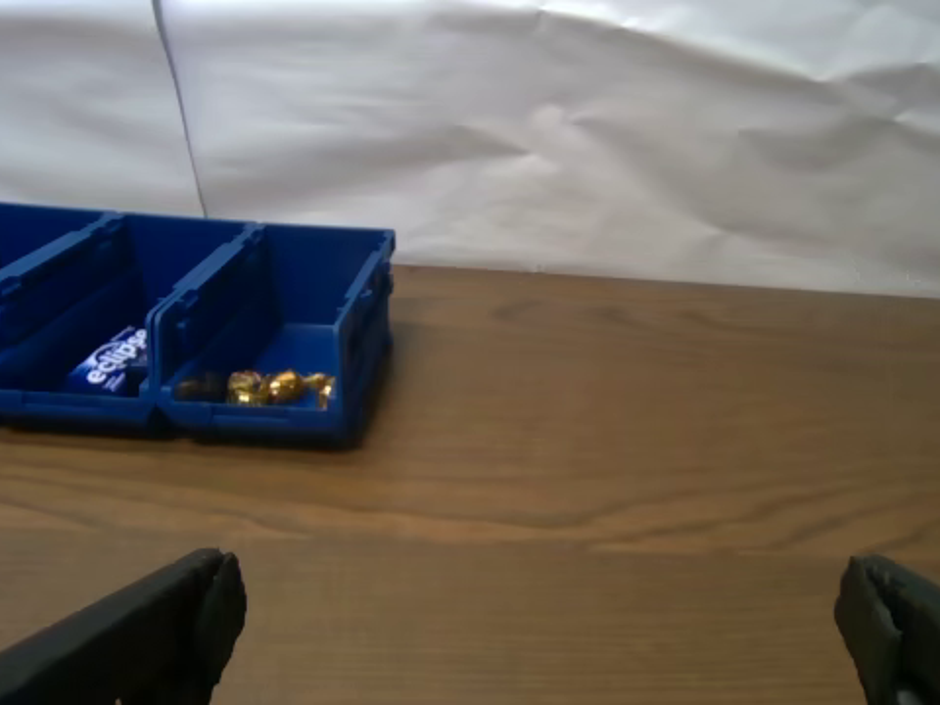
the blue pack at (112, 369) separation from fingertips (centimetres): 38
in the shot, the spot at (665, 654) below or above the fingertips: below
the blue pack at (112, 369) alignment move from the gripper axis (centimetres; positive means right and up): -27, -11
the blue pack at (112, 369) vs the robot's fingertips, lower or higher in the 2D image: higher
